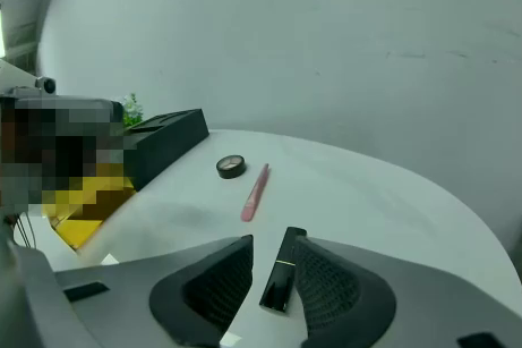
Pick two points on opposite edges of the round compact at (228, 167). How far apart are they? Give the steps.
True size ≈ 4.7 cm
Opposite edges: (218, 170), (245, 163)
Apparent size = sqrt((245 - 218)^2 + (170 - 163)^2) = 28 px
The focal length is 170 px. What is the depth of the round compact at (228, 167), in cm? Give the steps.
Depth = focal length * true size / apparent size = 170 * 4.7 / 28 = 28.5 cm
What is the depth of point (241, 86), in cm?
44.0
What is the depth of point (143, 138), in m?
0.28
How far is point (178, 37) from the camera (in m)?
0.42
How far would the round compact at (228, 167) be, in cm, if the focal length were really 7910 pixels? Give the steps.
Depth = focal length * true size / apparent size = 7910 * 4.7 / 28 = 1327.8 cm
